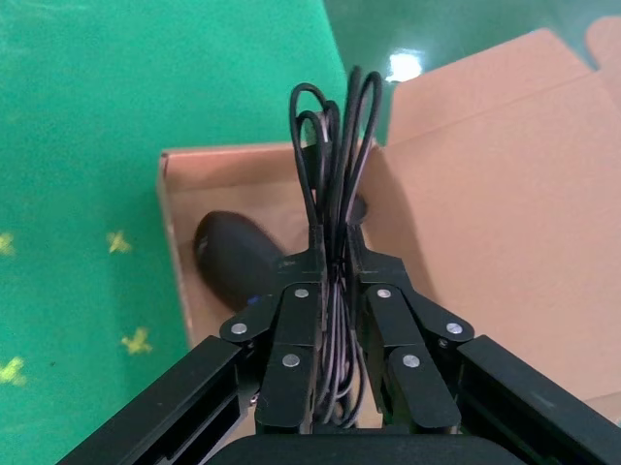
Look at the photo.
mouse pixel - x=233, y=257
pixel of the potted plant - no potted plant in view
